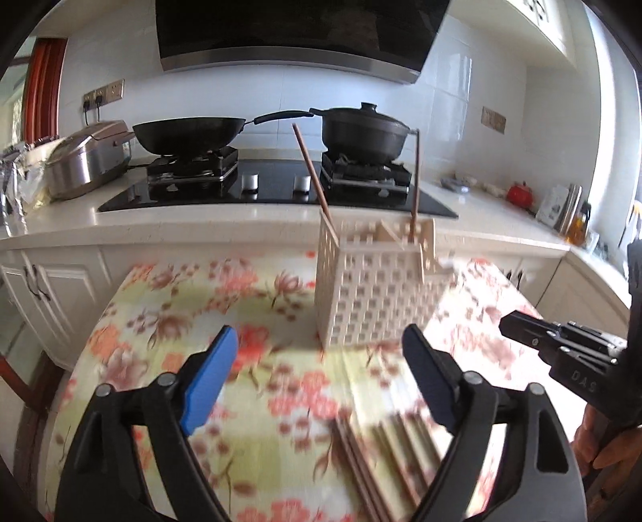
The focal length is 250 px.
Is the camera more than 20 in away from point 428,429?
no

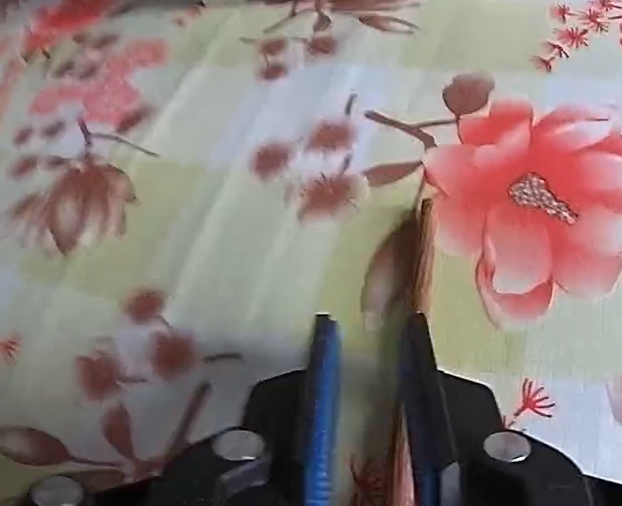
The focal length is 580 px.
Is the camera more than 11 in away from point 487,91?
no

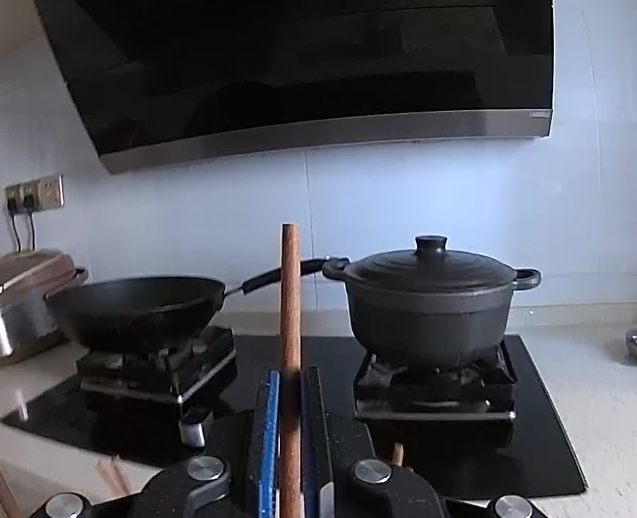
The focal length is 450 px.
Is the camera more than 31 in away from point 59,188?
yes

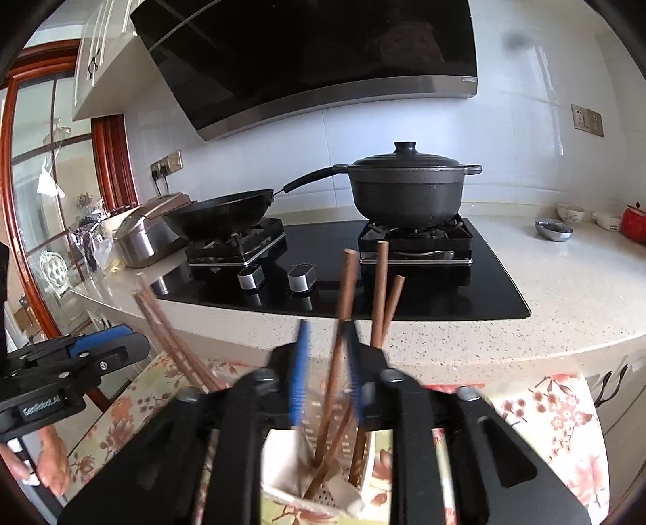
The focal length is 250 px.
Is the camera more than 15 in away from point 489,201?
yes

